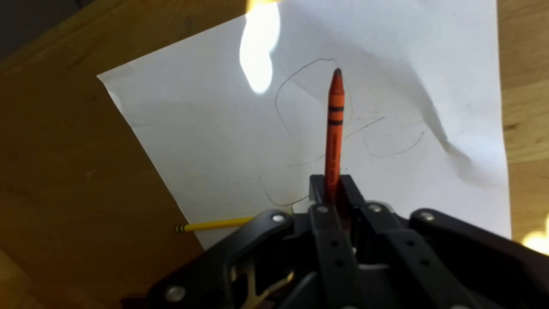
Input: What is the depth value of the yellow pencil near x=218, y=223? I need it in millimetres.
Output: Depth: 313 millimetres.
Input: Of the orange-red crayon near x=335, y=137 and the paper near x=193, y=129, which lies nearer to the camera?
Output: Going with the orange-red crayon.
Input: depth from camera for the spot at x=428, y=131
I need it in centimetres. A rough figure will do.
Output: Estimated at 21 centimetres.
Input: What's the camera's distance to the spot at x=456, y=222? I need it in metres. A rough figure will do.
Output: The spot at x=456, y=222 sits about 0.12 metres away.
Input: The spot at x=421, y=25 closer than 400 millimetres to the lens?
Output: yes
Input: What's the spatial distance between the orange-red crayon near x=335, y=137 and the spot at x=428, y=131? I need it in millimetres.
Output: Straight line: 98 millimetres.
